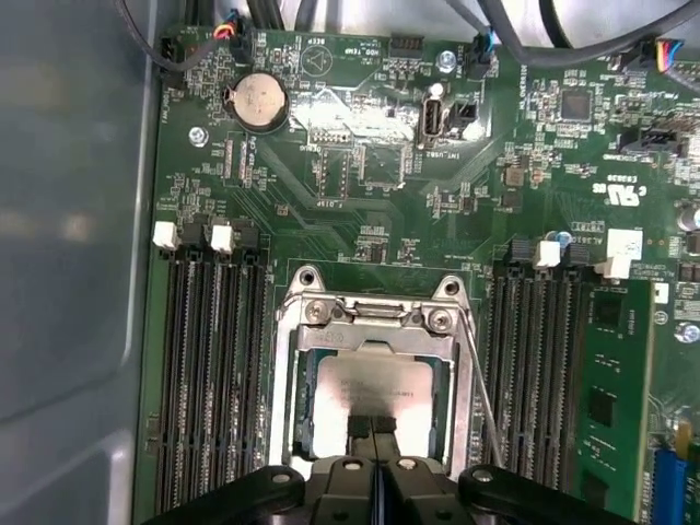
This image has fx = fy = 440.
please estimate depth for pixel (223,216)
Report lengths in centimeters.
16.9
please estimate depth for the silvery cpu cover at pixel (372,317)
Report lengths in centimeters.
16.2
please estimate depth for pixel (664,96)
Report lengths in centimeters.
16.7
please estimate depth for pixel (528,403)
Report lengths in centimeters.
16.5
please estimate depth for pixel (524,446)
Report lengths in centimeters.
16.5
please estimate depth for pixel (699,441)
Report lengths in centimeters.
15.2
